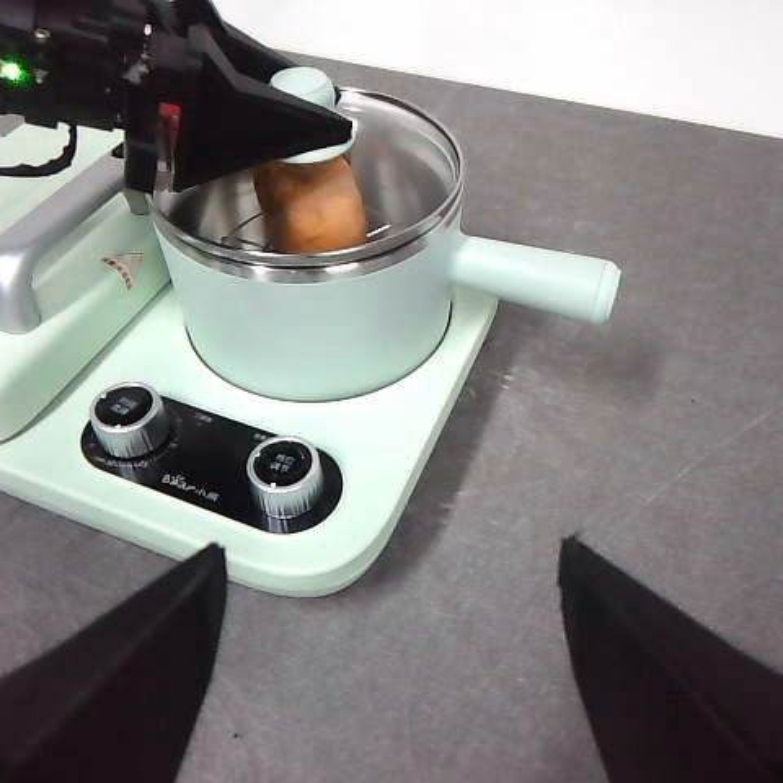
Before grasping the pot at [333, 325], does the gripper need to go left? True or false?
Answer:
True
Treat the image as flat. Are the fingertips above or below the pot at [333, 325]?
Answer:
Below
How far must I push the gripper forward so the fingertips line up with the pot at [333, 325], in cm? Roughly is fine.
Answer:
23 cm
